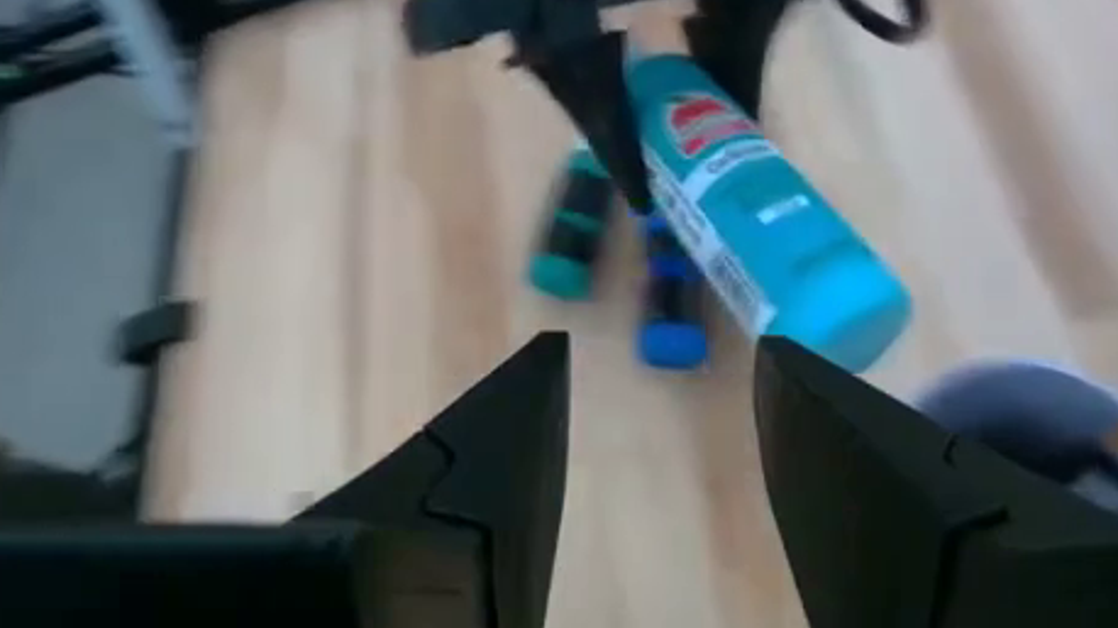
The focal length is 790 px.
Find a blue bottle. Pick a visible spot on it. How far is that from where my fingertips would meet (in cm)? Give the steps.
Where the fingertips would meet: pixel (664, 366), depth: about 10.9 cm
Blue bottle: pixel (809, 289), depth: about 25.7 cm
Forward = object depth - fingertip depth = 25.7 - 10.9 = 14.8 cm
Right of the fingertips: about 6.1 cm
Down from the fingertips: about 0.0 cm
Distance = sqrt(forward^2 + right^2 + down^2) = sqrt(14.8^2 + 6.1^2 + 0.0^2) = 16.0 cm
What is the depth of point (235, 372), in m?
0.48
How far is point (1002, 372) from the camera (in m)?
0.24
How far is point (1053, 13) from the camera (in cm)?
42.0
